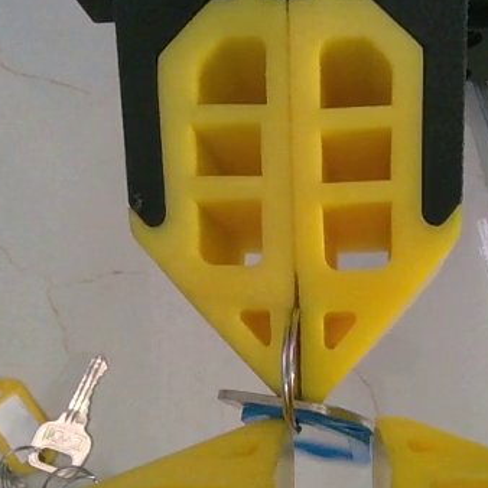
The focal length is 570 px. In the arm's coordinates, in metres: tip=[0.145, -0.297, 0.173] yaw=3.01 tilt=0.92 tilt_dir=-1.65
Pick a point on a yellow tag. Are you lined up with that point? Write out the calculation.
Yellow tag: pixel (7, 409)
Spot straight below the gripper: (333, 445)
Offset right in the picture ≈ -0.158 m
Offset up in the picture ≈ 0.035 m
Picture right, in the arm's axes = (cos(yaw), sin(yaw)) = (cos(3.01), sin(3.01)) = (-0.991, 0.131)
Picture up, in the arm's axes = (-sin(yaw), cos(yaw)) = (-0.131, -0.991)
Move = offset right · picture right + offset up · picture up = -0.158 · (-0.991, 0.131) + 0.035 · (-0.131, -0.991) = (0.152, -0.055) m
Goal = tip + move = (0.145, -0.297) + (0.152, -0.055) = (0.297, -0.352) m
Length of the move = √(0.152² + (-0.055)²) = 0.162 m
Lined up (within 0.02 m)? 0.162 ≥ 0.02, so no
